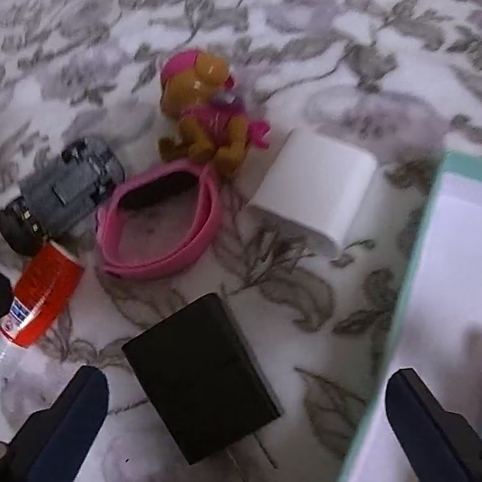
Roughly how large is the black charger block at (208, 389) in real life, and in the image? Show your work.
Actual size: about 5.0 cm
Edges: (167, 317), (238, 440)
Size in the image = sqrt((238 - 167)^2 + (440 - 317)^2) = 142 px
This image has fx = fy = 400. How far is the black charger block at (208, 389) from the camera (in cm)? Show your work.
Depth = focal length * actual size / size in the image = 400 * 5.0 / 142 = 14.1 cm
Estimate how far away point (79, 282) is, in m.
0.190
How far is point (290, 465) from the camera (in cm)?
14.0
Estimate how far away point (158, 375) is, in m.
0.136
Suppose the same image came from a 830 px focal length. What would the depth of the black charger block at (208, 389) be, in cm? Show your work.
Depth = focal length * actual size / size in the image = 830 * 5.0 / 142 = 29.2 cm
